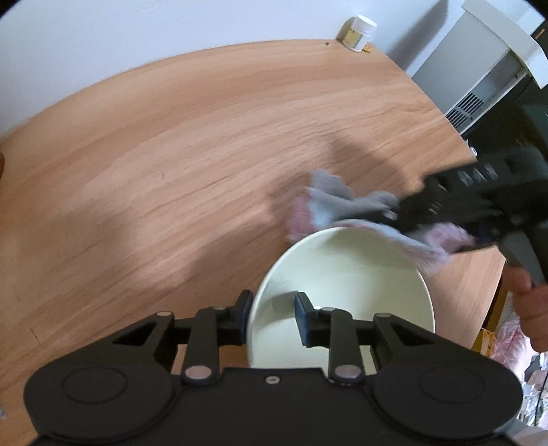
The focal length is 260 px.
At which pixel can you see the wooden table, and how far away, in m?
[171, 171], 0.182 m

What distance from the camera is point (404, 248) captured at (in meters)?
0.140

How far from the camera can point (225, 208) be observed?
0.607 feet

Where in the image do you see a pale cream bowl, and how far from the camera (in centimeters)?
[346,291], 16.0 centimeters

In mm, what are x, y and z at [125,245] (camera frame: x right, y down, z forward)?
(-105, 9, 155)

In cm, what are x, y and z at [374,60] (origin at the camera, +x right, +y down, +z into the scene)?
(17.9, -30.8, 34.9)

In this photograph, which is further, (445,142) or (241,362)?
(445,142)

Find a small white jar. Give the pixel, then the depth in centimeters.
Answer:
[360,32], 30.3 centimeters

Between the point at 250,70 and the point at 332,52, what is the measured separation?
0.167 m

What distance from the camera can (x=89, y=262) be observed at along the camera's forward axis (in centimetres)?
14.3

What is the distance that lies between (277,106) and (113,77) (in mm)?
189

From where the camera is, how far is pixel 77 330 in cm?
12.5

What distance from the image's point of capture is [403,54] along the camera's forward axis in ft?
1.516

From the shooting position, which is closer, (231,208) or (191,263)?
(191,263)

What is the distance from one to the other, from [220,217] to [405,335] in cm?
14.4

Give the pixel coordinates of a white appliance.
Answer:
(486, 69)

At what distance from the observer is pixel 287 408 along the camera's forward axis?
0.151 feet

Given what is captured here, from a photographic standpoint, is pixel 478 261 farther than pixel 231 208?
Yes

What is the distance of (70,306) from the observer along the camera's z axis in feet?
0.420

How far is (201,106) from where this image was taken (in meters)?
0.211

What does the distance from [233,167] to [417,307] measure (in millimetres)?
172
